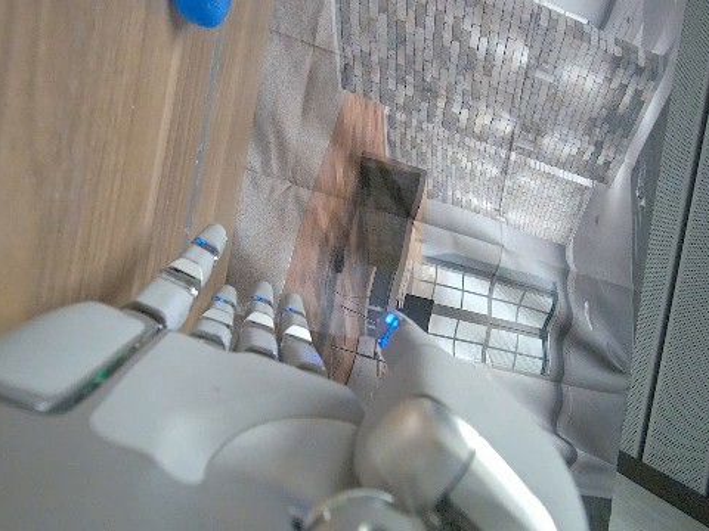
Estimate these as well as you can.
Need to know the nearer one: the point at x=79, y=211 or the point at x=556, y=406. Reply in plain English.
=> The point at x=79, y=211 is nearer.
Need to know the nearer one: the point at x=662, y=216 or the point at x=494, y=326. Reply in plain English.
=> The point at x=494, y=326 is nearer.
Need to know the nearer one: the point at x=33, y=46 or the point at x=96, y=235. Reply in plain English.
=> The point at x=33, y=46 is nearer.
